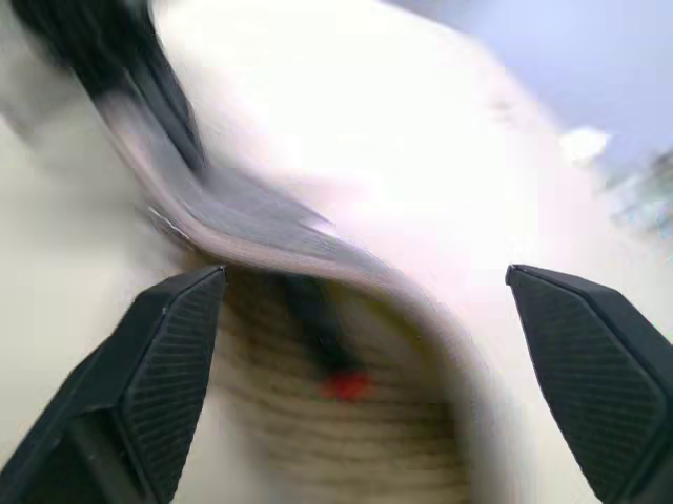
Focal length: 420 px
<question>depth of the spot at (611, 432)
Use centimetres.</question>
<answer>Somewhere near 6 centimetres.</answer>
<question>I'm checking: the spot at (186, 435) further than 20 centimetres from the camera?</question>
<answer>No</answer>
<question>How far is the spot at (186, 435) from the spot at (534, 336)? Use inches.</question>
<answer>~3 inches</answer>
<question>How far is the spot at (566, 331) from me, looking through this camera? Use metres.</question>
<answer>About 0.08 metres from the camera.</answer>
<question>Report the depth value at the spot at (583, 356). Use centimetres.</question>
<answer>About 7 centimetres.</answer>
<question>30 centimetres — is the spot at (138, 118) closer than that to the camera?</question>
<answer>Yes</answer>
